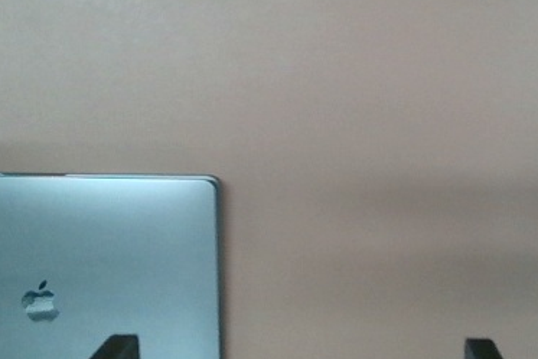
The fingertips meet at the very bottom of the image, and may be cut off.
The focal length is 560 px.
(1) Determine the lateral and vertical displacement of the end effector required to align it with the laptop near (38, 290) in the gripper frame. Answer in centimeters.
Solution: Left by 24.9 centimetres and down by 9.8 centimetres.
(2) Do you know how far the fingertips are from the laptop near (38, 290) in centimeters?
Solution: 40.5 centimetres.
